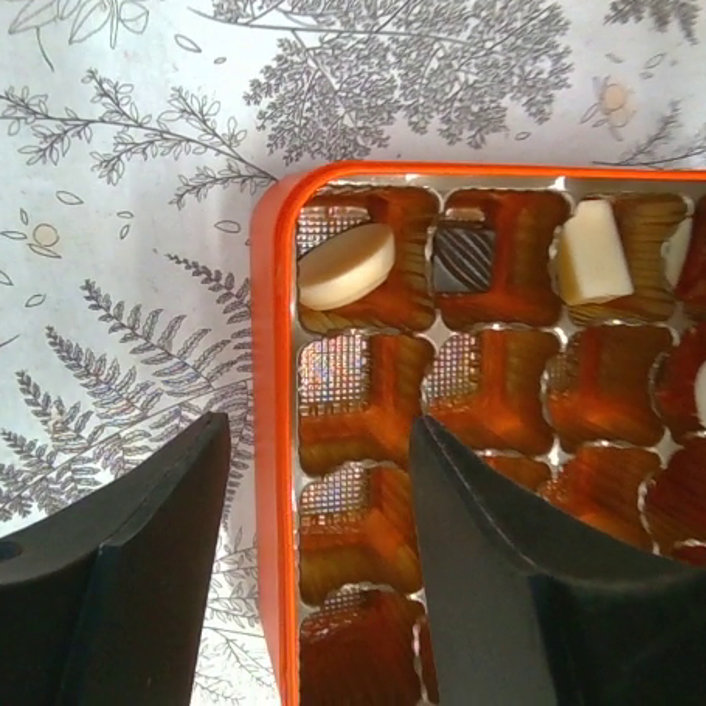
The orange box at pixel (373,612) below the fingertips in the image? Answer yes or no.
Yes.
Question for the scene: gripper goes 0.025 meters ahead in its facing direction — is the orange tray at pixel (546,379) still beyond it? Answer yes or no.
Yes.
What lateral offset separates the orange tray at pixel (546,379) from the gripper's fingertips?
Something like 0.078 meters right.
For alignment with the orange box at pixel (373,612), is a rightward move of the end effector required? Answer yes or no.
Yes.
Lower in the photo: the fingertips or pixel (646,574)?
Pixel (646,574) is lower in the photo.
